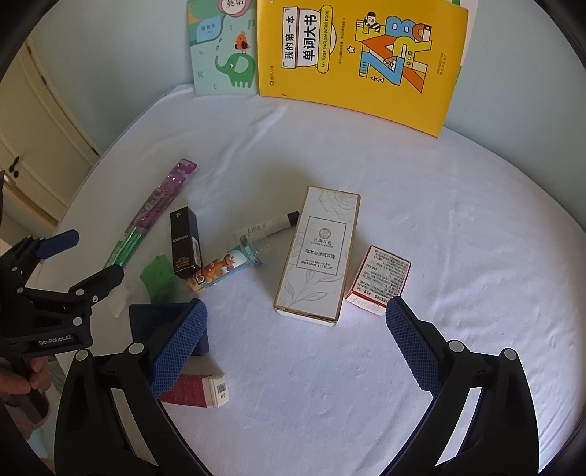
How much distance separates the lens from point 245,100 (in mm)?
360

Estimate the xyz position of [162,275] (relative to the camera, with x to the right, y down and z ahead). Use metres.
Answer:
(-0.141, 0.038, 0.208)

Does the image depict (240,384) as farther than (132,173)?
No

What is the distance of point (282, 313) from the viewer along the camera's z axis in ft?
0.57

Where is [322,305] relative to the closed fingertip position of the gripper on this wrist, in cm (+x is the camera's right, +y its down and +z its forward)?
(1.8, 0.9, 2.4)

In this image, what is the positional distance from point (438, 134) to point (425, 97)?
72 millimetres

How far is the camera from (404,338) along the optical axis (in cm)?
8.6

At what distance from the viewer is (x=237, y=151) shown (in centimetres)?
29.6

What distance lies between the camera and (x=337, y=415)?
0.510 ft

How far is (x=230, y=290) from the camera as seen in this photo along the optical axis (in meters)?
0.21

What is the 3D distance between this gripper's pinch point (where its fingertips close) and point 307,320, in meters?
0.08

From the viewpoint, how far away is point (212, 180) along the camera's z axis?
27.7 cm

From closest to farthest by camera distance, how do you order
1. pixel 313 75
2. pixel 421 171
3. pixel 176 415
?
pixel 176 415 → pixel 421 171 → pixel 313 75

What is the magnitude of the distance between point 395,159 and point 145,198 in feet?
1.19

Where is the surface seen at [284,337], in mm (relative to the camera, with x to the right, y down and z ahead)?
(-10, 88, 191)

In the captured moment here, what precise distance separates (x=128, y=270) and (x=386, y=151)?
0.38 m

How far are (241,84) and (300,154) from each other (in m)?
0.24

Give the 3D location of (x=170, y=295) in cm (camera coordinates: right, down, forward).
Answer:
(-13.4, 5.9, 20.8)

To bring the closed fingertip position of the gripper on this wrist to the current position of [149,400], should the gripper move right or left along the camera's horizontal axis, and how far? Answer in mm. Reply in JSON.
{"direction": "left", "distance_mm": 44}

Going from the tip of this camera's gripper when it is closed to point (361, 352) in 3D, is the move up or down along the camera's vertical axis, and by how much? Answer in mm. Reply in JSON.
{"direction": "down", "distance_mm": 65}

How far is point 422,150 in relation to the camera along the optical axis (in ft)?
0.90

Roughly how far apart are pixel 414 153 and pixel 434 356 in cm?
29.0

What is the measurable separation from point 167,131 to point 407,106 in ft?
1.41

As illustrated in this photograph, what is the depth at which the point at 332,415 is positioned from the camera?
15.6 cm

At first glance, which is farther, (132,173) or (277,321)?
(132,173)

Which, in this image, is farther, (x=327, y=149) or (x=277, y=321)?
(x=327, y=149)

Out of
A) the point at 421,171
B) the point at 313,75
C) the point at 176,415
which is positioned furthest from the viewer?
the point at 313,75
